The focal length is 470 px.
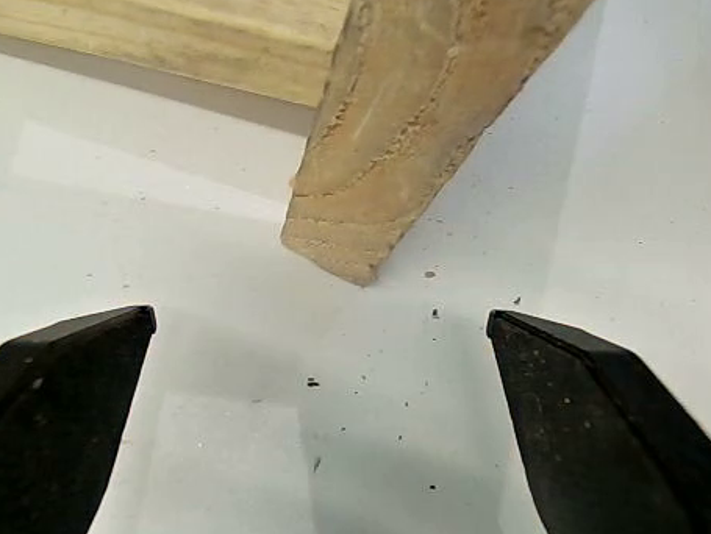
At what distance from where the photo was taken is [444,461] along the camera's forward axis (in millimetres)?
118

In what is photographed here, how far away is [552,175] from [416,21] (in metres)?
0.111

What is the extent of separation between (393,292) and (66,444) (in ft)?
0.286

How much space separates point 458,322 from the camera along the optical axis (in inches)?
5.27

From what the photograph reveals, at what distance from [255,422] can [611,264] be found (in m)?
0.116

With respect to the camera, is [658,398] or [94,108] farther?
[94,108]

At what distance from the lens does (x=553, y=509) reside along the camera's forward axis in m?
0.076

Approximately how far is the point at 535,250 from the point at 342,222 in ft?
0.238

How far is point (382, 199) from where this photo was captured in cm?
9.1

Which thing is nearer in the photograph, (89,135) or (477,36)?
(477,36)

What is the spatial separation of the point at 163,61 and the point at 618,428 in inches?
5.40

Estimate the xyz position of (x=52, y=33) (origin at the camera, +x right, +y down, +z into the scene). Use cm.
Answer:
(-8.4, -6.5, 13.0)

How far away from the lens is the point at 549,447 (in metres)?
0.077

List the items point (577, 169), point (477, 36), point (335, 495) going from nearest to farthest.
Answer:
point (477, 36) → point (335, 495) → point (577, 169)

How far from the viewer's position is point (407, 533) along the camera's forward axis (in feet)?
0.363

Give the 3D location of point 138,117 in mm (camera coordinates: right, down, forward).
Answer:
(-65, -44, 140)

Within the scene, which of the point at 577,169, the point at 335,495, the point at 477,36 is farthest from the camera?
the point at 577,169

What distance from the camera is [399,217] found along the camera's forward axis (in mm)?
95

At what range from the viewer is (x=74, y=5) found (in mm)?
121

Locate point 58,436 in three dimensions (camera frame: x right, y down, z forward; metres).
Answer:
(-0.043, 0.024, 0.066)

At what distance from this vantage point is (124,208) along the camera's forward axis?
13.0cm

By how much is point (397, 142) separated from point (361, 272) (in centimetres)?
5.3

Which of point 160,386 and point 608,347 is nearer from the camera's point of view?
point 608,347
